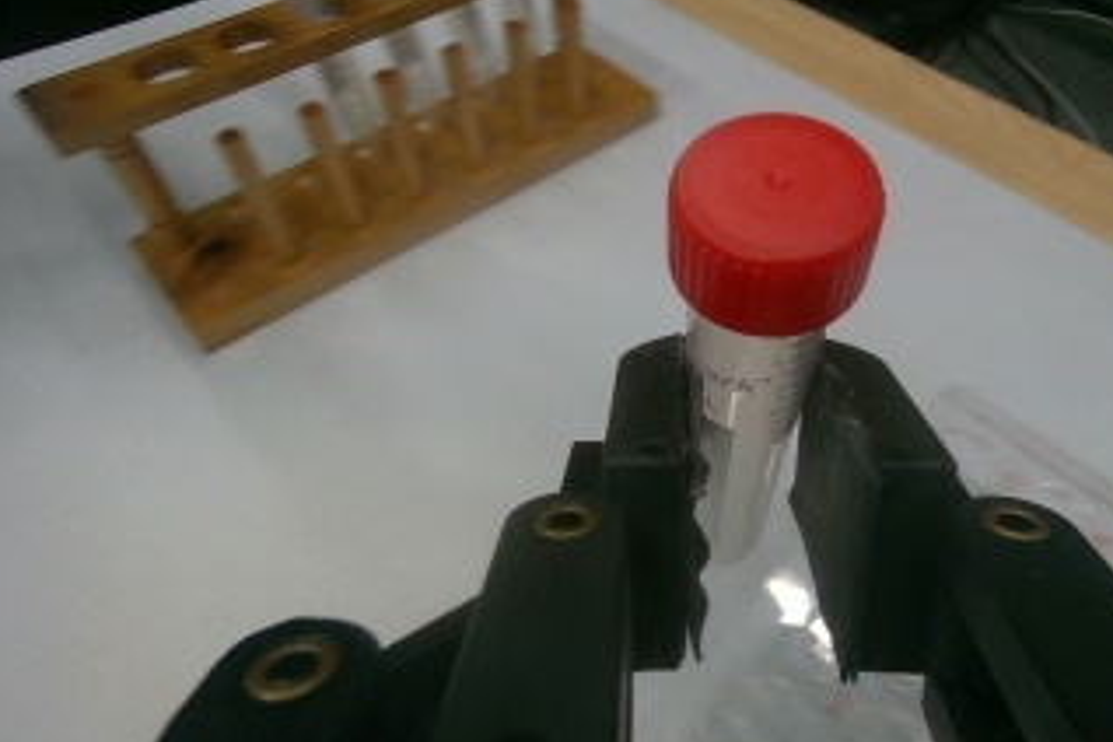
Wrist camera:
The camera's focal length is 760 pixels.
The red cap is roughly 1.6 centimeters across.
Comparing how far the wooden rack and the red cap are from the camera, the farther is the wooden rack.
